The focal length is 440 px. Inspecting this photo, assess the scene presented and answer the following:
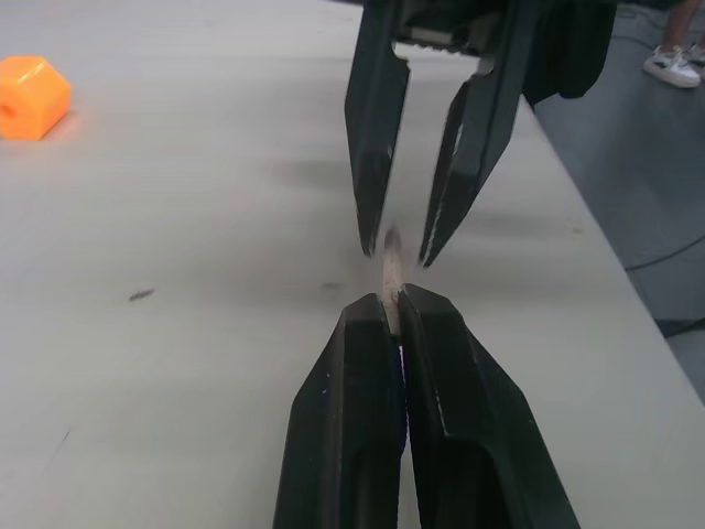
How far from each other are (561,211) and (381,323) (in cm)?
13.6

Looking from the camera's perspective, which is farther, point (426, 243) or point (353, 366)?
point (426, 243)

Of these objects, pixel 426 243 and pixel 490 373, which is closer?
pixel 490 373

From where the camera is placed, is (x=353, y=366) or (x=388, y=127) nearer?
(x=353, y=366)

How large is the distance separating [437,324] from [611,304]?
102 millimetres

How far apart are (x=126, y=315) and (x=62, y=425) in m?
0.04

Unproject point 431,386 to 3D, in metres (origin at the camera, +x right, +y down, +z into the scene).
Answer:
(0.012, 0.018, 0.064)

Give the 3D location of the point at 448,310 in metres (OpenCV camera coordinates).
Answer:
(0.018, 0.008, 0.080)

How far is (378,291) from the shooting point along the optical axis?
0.454 ft

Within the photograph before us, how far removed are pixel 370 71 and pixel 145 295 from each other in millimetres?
101

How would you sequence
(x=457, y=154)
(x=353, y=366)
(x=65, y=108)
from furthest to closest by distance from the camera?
1. (x=65, y=108)
2. (x=457, y=154)
3. (x=353, y=366)

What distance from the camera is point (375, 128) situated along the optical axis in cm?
11.3

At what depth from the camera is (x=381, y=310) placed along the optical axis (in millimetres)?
83

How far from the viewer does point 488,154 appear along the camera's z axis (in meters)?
0.11

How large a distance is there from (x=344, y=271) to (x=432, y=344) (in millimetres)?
80

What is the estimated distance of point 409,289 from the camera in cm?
9.3

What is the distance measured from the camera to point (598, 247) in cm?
16.5

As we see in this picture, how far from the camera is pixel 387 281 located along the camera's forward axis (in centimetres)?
11.4

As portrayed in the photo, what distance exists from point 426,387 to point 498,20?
0.10m

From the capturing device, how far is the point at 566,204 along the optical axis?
18.3 cm

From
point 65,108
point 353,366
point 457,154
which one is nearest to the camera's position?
point 353,366

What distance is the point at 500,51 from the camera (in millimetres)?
112

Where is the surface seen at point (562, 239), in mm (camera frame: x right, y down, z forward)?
(82, -10, 168)
